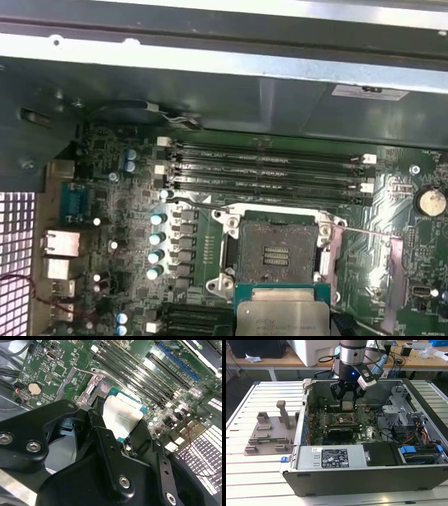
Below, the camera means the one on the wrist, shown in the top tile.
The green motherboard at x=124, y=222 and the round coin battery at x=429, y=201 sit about 23.2 centimeters from each other.
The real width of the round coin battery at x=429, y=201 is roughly 2.3 centimeters.
